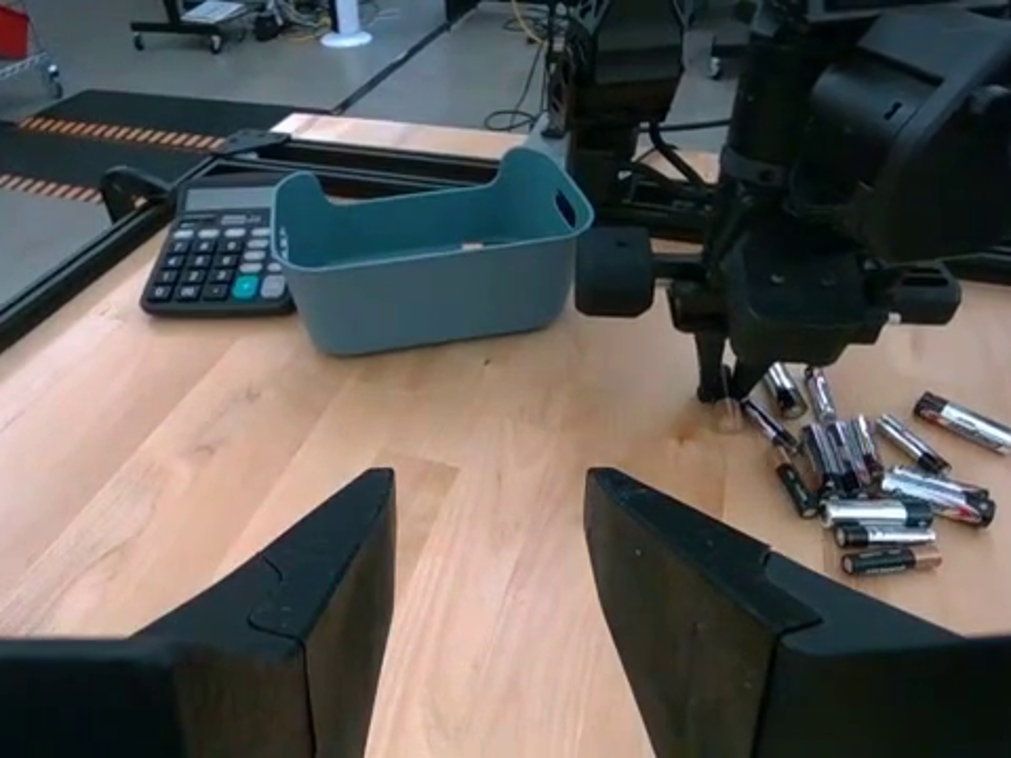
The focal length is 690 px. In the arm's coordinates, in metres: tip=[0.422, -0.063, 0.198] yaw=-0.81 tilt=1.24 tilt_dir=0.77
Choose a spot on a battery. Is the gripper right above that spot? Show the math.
Battery: at (946, 413)
Where the gripper would land: below the picture
Offset right in the picture ~ 0.278 m
Offset up in the picture ~ 0.216 m
Picture right, in the arm's axes = (cos(yaw), sin(yaw)) = (cos(-0.81), sin(-0.81)) = (0.689, -0.724)
Picture up, in the arm's axes = (-sin(yaw), cos(yaw)) = (0.724, 0.689)
Move = offset right * picture right + offset up * picture up = 0.278 * (0.689, -0.724) + 0.216 * (0.724, 0.689) = (0.348, -0.052) m
New position = tip + move = (0.422, -0.063) + (0.348, -0.052) = (0.770, -0.115) m
Length of the move = sqrt(0.348**2 + (-0.052)**2) = 0.352 m
Lined up (within 0.02 m)? 0.352 >= 0.02, so no
